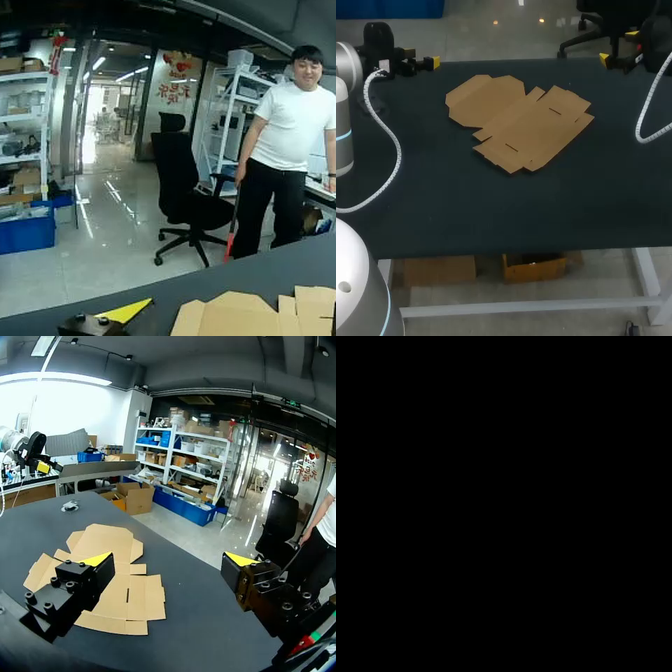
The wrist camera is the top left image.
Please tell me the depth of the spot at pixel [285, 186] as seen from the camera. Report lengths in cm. 135.2
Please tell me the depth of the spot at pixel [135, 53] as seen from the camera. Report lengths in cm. 366.5
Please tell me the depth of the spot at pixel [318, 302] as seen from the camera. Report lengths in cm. 38.2
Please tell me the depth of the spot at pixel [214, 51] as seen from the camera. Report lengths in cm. 324.5
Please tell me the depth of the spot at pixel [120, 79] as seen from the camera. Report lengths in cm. 375.8
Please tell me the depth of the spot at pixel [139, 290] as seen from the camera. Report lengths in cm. 43.7
